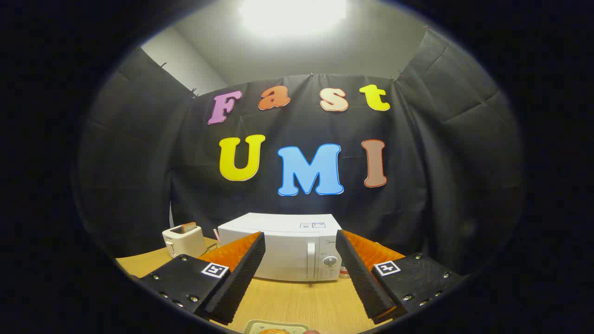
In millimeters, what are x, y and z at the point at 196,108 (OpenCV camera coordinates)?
(-882, -621, 942)

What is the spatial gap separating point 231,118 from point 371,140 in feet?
3.044

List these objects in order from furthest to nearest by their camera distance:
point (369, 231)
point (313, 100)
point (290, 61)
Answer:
point (290, 61) > point (313, 100) > point (369, 231)

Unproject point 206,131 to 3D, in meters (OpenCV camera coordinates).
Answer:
(-0.686, -0.347, 0.912)

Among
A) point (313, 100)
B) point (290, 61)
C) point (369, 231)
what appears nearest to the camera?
point (369, 231)

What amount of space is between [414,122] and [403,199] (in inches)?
22.45

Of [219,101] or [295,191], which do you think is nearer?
[295,191]

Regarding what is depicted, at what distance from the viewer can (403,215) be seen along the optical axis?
684mm

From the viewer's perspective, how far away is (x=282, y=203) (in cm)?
80.4

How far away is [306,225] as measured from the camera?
0.478m

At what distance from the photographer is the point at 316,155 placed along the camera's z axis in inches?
31.96

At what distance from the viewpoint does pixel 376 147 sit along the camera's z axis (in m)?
0.775

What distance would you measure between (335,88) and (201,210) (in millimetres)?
1305

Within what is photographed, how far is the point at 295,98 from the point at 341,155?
526 millimetres

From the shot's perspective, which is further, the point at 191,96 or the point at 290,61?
the point at 290,61

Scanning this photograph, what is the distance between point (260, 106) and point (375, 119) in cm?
75.9

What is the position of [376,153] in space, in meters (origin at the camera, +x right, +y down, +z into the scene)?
(0.420, -0.124, 0.771)

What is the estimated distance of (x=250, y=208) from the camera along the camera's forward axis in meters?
0.815

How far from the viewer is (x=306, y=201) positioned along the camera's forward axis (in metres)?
0.791

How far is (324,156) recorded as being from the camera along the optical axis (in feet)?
2.645

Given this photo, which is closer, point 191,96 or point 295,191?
point 295,191

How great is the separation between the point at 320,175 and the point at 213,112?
95.8 cm

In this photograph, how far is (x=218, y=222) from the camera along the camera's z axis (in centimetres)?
80.2
